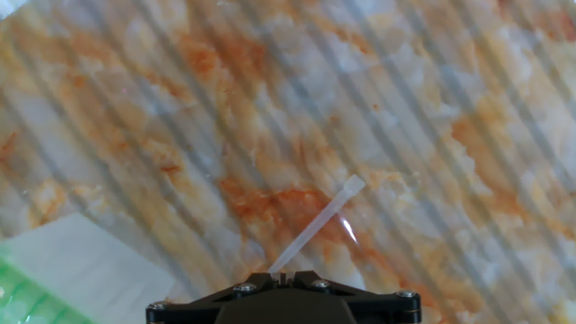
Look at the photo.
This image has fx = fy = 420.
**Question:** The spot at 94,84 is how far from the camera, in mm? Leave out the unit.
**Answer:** 406

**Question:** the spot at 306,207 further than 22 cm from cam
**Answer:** Yes

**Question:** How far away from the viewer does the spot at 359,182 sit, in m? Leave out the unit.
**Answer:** 0.407

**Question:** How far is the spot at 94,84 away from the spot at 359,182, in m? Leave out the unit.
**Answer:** 0.270

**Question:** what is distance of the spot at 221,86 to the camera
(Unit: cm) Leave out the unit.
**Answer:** 40.3

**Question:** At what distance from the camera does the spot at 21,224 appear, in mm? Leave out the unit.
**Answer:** 425

